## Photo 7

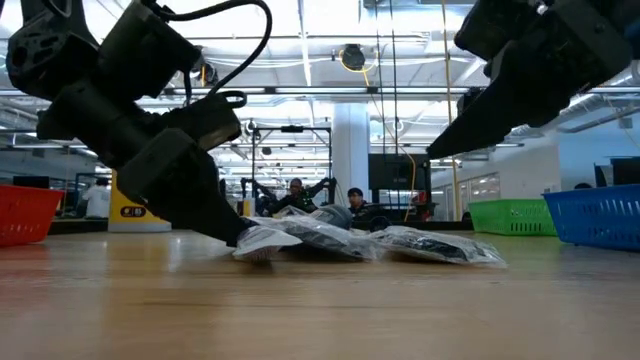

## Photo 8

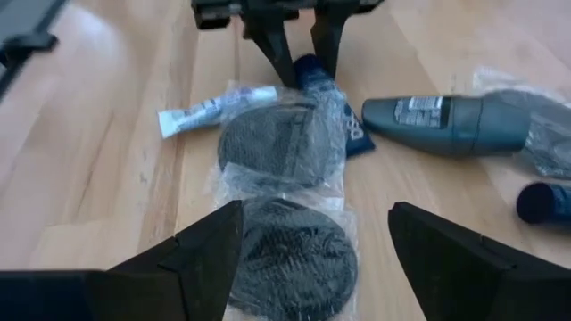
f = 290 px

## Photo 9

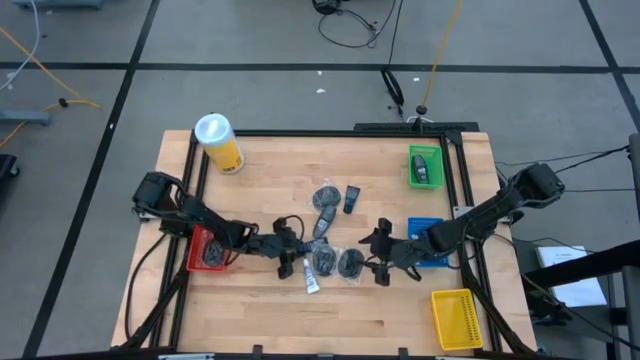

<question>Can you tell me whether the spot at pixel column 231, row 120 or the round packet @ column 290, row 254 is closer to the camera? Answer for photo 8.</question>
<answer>the round packet @ column 290, row 254</answer>
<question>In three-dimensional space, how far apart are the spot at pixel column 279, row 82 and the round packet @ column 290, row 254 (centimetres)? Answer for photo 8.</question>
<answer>~17.2 centimetres</answer>
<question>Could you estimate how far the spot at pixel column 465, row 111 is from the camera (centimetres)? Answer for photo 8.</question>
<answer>~20.1 centimetres</answer>
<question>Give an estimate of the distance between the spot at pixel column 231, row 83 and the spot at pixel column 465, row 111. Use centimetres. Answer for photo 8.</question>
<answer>~20.2 centimetres</answer>
